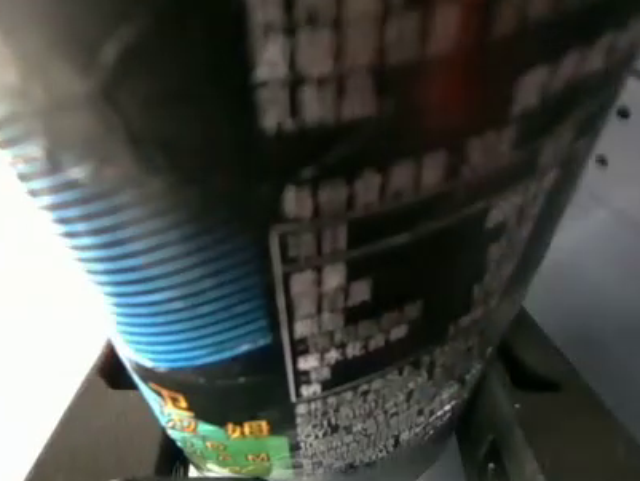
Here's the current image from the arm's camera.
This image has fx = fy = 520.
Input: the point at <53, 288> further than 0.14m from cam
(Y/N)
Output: Y.
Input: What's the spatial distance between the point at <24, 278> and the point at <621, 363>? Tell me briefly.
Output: The point at <24, 278> and the point at <621, 363> sit about 0.27m from each other.
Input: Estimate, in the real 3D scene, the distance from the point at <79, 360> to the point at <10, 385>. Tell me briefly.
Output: The distance of the point at <79, 360> from the point at <10, 385> is about 0.03m.
